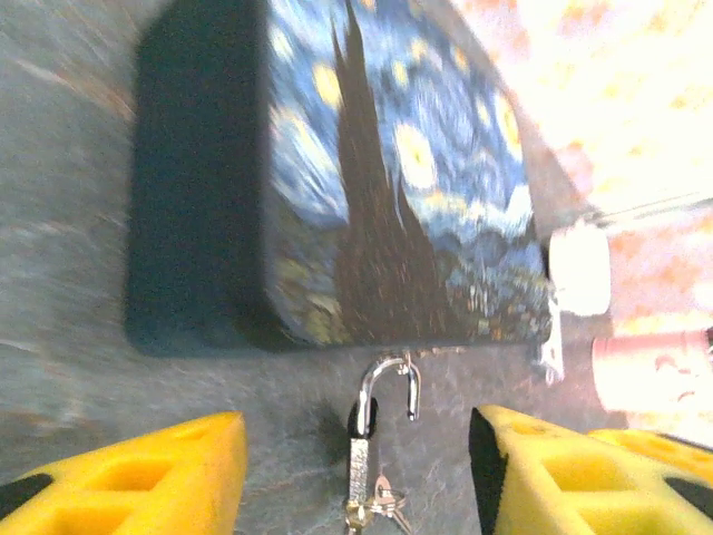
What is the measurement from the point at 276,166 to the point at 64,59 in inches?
3.83

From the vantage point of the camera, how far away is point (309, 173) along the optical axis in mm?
101

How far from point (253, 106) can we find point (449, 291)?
0.081 meters

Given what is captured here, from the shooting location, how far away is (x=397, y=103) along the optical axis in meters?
0.139

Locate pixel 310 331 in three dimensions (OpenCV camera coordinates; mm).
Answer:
(-8, 13, 91)

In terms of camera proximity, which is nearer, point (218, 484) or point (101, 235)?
point (218, 484)

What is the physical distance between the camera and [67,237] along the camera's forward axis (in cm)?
12.8

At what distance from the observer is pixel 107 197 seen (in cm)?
13.9

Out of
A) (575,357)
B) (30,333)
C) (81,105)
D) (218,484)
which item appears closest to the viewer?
(218,484)

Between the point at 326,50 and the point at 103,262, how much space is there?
0.091 metres

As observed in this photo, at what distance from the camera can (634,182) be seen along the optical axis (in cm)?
71.2

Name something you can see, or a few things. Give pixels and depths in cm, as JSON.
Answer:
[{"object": "padlock", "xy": [362, 447], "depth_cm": 16.5}]

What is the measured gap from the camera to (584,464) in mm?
70

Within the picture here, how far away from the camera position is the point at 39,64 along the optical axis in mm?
132

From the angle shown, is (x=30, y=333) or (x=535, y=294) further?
(x=535, y=294)

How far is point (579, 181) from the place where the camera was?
70.4 centimetres

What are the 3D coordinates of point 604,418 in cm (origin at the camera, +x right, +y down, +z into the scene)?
(30.7, 18.2, 52.6)

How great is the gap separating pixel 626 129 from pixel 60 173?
0.691 metres
